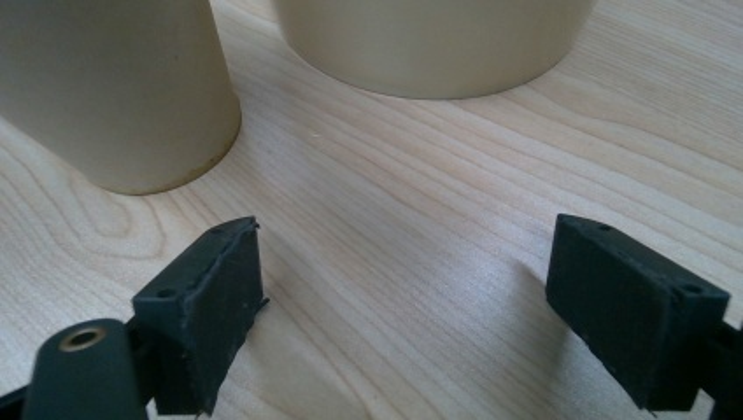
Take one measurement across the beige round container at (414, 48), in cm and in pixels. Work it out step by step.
Actual size: about 10.2 cm
Opposite edges: (295, 49), (568, 49)
Size in the image = 568 - 295 = 273 px
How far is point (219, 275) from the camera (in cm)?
6.8
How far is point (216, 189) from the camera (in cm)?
11.9
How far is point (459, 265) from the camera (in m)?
0.106
